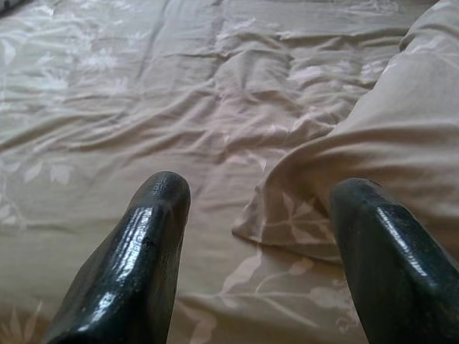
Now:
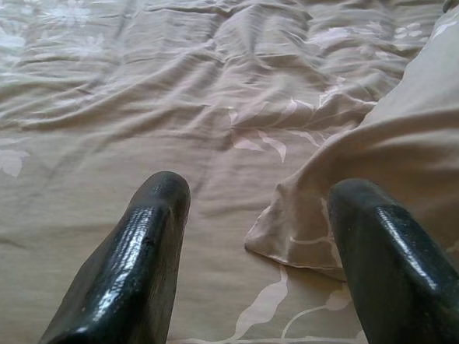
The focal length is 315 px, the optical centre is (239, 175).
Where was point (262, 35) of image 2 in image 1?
[252, 74]
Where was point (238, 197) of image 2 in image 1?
[228, 197]
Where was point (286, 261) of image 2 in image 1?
[261, 240]
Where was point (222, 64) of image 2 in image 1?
[220, 98]
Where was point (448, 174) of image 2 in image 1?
[362, 172]
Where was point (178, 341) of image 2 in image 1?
[182, 294]
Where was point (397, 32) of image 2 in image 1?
[363, 68]
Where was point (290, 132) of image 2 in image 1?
[270, 149]
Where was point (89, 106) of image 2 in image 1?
[118, 132]
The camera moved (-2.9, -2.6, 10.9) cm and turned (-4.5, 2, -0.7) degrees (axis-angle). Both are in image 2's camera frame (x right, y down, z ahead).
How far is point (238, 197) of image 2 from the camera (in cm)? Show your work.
Match in image 1: (228, 197)
Lens distortion: small
With the camera's turn undone = (228, 197) rotated by (4.5, -2, 0.7) degrees = (217, 172)
Parallax in y = 172 - 197 = -25 px
Pixels from centre = 172 - 175 = -3 px
Depth = (focal length × move down - pixels from centre × move ahead) / parallax = (315 × (-2.6) - (-3) × 10.9) / (-25) = (-819 - (-32.7)) / (-25) = -786.3 / (-25) = 31.5 cm
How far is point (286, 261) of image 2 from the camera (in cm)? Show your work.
Match in image 1: (261, 240)
Lens distortion: small
With the camera's turn undone = (261, 240) rotated by (4.5, -2, 0.7) degrees = (249, 215)
Parallax in y = 215 - 261 = -46 px
Pixels from centre = 215 - 175 = 40 px
Depth = (focal length × move down - pixels from centre × move ahead) / parallax = (315 × (-2.6) - 40 × 10.9) / (-46) = (-819 - 436) / (-46) = -1255 / (-46) = 27.3 cm
